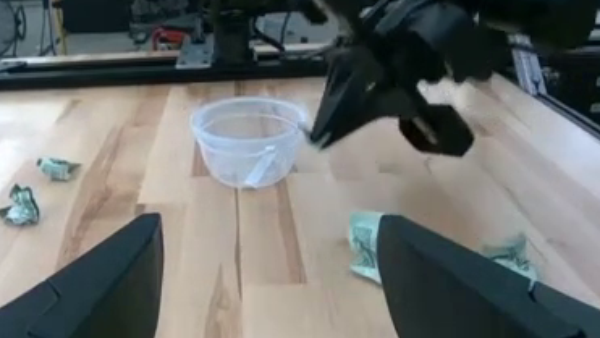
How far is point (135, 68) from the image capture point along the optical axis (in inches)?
28.31

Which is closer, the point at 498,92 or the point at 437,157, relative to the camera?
the point at 437,157

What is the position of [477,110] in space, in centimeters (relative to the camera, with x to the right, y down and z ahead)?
(20.3, -6.8, 64.0)

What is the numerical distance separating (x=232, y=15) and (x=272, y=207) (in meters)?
0.358

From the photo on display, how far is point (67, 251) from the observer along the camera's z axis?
37.7 cm

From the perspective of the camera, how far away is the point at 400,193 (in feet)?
1.544

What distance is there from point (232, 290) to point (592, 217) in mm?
294

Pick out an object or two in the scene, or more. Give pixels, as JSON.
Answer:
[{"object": "cup", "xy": [251, 141]}]

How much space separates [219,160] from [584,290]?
282 mm

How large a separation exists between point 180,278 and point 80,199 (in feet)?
0.472

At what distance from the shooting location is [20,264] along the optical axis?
0.361 metres

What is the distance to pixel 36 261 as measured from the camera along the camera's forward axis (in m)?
0.366

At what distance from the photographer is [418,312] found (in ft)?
0.305

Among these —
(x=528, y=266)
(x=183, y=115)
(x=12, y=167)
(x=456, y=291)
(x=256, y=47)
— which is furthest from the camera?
(x=256, y=47)

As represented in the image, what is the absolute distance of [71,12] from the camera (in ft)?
3.613

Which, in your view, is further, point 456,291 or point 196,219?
point 196,219

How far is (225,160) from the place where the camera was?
455mm

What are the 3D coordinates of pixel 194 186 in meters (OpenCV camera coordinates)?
(-0.096, 0.016, 0.469)
